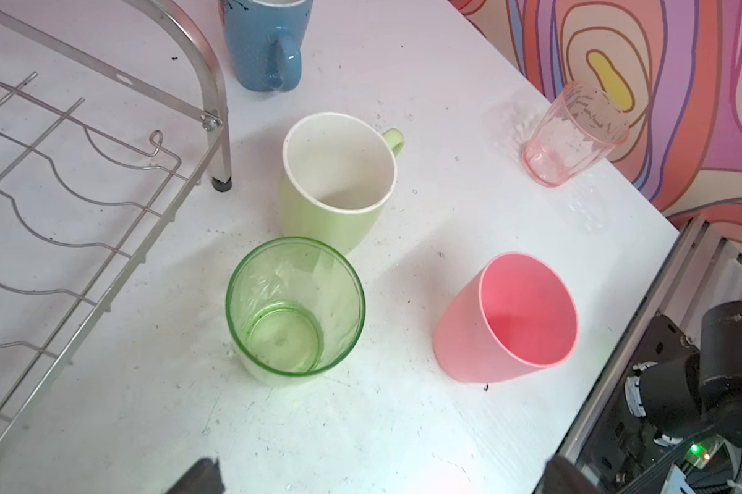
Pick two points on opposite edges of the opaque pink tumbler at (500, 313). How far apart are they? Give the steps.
True span ≈ 7.6 cm
Endpoints: (486, 266), (518, 375)
Span in pixels = √((518 − 486)² + (375 − 266)²) = 114 px
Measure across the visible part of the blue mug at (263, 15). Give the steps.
True span ≈ 7.5 cm
Endpoints: (221, 15), (309, 15)
Span in pixels = 309 − 221 = 88 px
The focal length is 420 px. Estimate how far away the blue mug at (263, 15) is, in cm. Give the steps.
Distance = focal length × true span / span in pixels = 420 × 7.5 / 88 = 35.8 cm
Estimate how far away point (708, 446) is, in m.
0.405
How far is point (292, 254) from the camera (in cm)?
27.9
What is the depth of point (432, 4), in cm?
60.0
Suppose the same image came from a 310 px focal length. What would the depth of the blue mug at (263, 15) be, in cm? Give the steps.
Distance = focal length × true span / span in pixels = 310 × 7.5 / 88 = 26.4 cm
